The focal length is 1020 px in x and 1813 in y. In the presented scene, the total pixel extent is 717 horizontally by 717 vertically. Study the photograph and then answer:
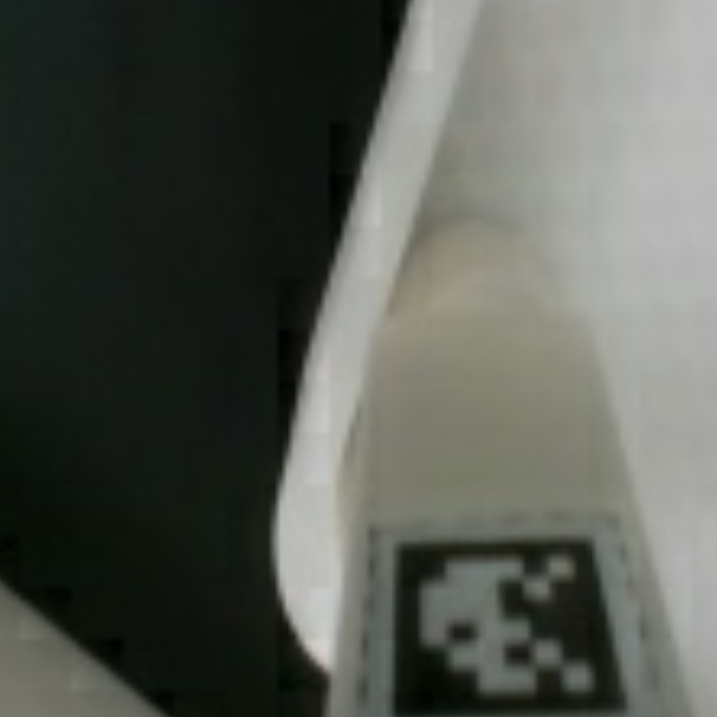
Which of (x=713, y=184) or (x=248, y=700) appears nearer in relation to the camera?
(x=713, y=184)

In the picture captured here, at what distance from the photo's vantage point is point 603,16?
15.9 centimetres

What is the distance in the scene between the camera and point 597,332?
16.8cm

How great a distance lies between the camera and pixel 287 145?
17.0 centimetres

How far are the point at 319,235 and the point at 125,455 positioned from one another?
0.041 meters

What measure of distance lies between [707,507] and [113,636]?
107 millimetres

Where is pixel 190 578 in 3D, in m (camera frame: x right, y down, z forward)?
(-0.030, 0.022, 0.185)

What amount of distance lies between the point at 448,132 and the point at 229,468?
51 millimetres

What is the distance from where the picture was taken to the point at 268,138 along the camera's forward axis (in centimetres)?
17.0

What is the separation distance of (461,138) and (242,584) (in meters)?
0.060

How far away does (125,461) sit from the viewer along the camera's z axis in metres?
0.182

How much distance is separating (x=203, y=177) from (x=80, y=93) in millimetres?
21

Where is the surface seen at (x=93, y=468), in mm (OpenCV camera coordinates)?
(-46, 11, 183)

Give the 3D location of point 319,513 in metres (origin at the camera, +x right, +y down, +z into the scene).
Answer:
(-0.005, 0.012, 0.137)

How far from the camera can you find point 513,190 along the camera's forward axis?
16.5 centimetres

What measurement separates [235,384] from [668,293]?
7.4cm

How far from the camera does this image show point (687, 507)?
0.172 meters

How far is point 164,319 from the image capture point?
177 mm

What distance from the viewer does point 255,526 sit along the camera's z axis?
0.598 ft
